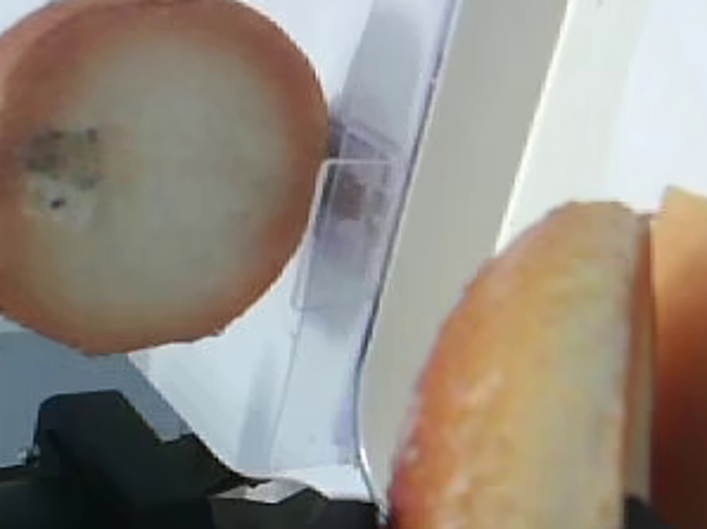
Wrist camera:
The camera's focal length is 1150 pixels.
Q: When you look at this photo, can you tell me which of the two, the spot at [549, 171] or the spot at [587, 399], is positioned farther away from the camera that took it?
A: spot at [549, 171]
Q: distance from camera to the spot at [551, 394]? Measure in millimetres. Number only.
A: 103
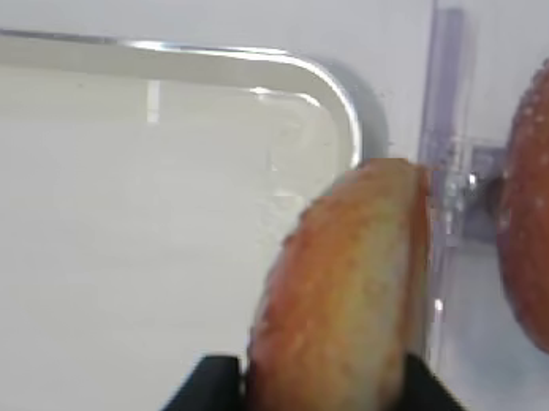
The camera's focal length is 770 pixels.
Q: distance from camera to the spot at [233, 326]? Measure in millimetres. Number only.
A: 297
